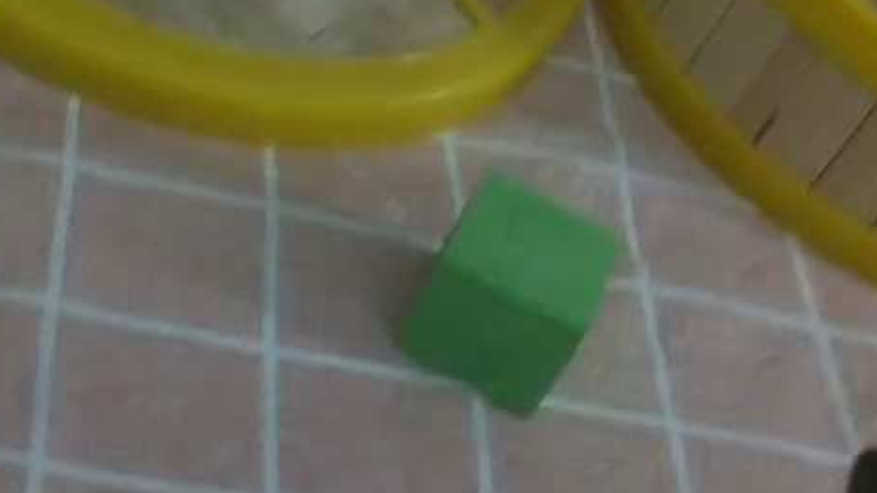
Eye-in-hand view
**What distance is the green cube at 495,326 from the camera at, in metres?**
about 0.371 metres

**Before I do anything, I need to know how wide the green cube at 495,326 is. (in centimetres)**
about 3.5 centimetres

